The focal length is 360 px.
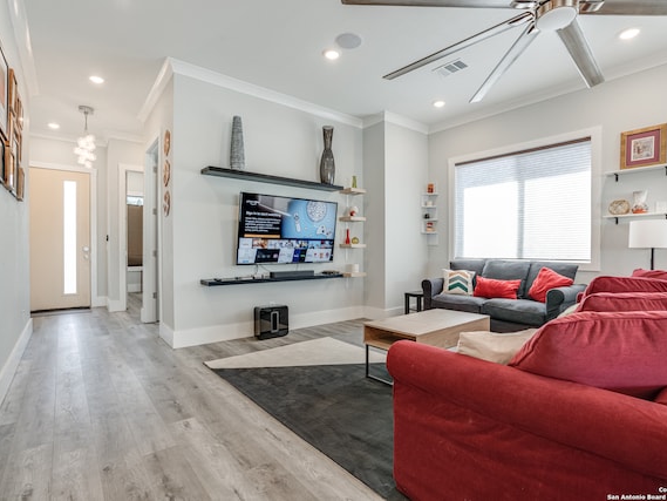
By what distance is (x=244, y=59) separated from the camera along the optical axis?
3746 millimetres

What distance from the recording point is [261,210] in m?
4.31

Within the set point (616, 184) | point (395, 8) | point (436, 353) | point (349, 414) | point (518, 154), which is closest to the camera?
point (436, 353)

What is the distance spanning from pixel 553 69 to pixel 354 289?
3.61 meters

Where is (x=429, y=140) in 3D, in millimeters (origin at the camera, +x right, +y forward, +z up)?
(1544, 5842, 1772)

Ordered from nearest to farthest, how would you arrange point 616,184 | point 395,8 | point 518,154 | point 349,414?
point 349,414 < point 395,8 < point 616,184 < point 518,154

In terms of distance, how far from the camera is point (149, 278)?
16.5ft

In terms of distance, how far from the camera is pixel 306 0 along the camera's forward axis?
2.82 meters

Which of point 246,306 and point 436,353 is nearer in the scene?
point 436,353

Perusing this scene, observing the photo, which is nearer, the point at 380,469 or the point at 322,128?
the point at 380,469

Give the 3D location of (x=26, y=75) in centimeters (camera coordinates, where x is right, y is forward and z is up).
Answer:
(-330, 390, 188)

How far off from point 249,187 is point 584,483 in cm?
402

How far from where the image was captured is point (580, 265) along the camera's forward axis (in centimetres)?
420

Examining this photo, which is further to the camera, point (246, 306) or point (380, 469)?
point (246, 306)

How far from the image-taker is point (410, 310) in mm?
5436

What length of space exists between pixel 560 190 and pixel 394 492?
4234 millimetres

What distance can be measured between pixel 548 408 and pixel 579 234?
4.03 meters

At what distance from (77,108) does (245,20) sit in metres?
3.26

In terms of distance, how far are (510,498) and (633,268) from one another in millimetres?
3808

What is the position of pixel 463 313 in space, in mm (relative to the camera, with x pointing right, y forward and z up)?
(1217, 3403, -592)

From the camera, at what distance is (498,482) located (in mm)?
1179

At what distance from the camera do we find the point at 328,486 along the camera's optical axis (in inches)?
64.6

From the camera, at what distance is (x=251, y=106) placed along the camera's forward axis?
440 cm
